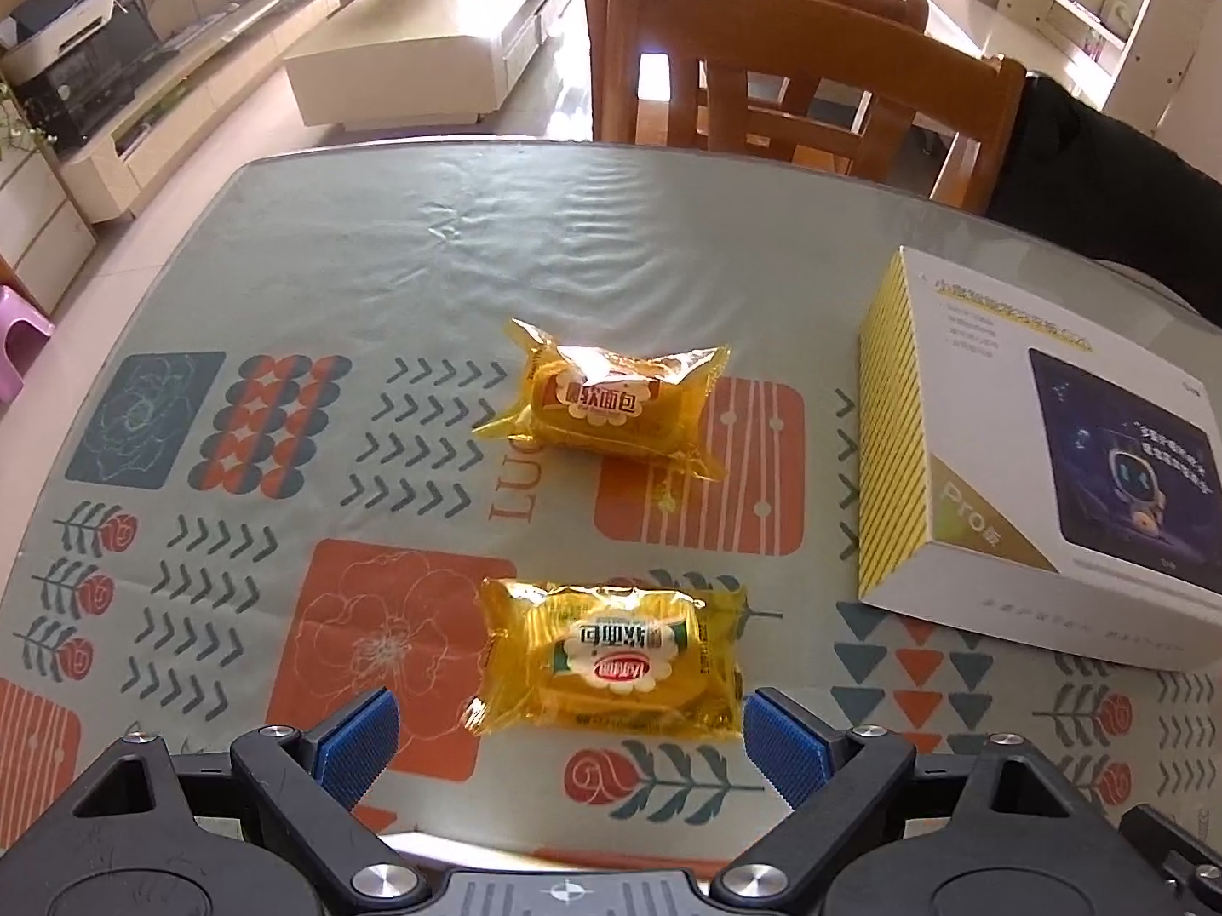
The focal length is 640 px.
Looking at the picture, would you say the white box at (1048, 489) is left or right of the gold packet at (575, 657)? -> right
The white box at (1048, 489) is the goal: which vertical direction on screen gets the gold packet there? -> up
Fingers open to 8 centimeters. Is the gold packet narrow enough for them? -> yes
